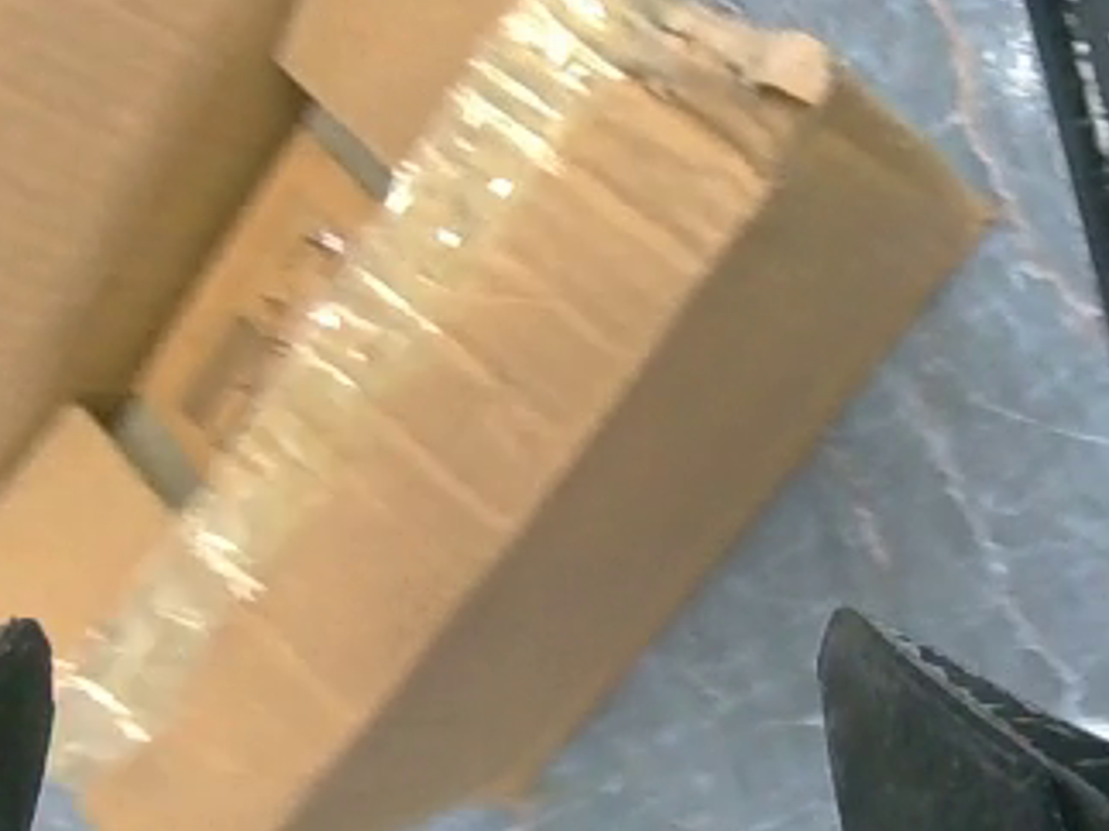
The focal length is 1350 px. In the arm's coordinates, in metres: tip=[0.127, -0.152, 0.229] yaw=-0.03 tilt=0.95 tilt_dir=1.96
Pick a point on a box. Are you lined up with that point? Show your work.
Box: at (654, 238)
Going straight down, the gripper lands at: (879, 522)
Error right in the image ≈ -0.006 m
Error up in the image ≈ 0.056 m
Image right, in the arm's axes = (cos(yaw), sin(yaw)) = (cos(-0.03), sin(-0.03)) = (1.000, -0.030)
Image up, in the arm's axes = (-sin(yaw), cos(yaw)) = (0.030, 1.000)
Move = error right × image right + error up × image up = -0.006 × (1.000, -0.030) + 0.056 × (0.030, 1.000) = (-0.004, 0.056) m
New position = tip + move = (0.127, -0.152) + (-0.004, 0.056) = (0.123, -0.096) m
Length of the move = √((-0.004)² + 0.056²) = 0.056 m
Lined up (within 0.02 m)? 0.056 ≥ 0.02, so no
